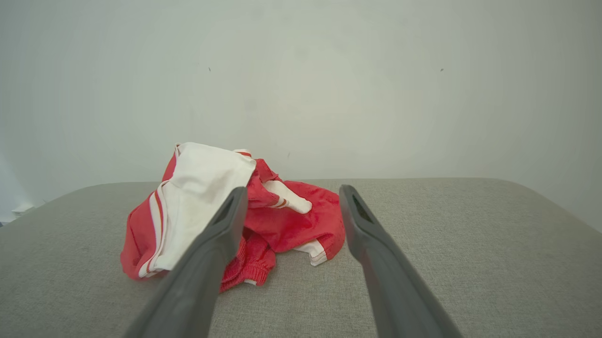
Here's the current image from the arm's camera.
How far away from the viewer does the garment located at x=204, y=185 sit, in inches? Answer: 9.0 inches.
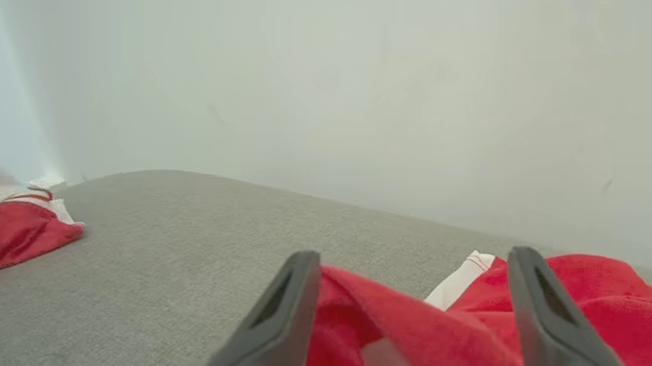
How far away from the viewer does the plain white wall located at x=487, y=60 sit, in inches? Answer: 18.9 inches.
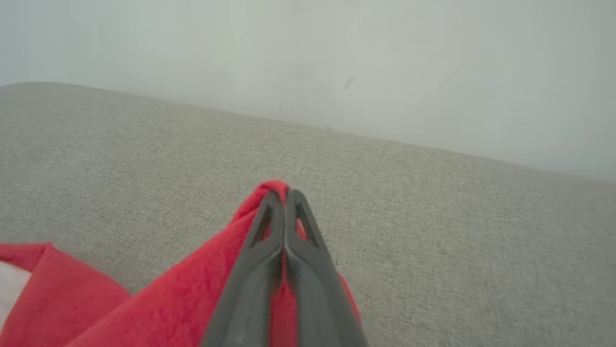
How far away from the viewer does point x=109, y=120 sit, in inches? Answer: 13.4 inches.
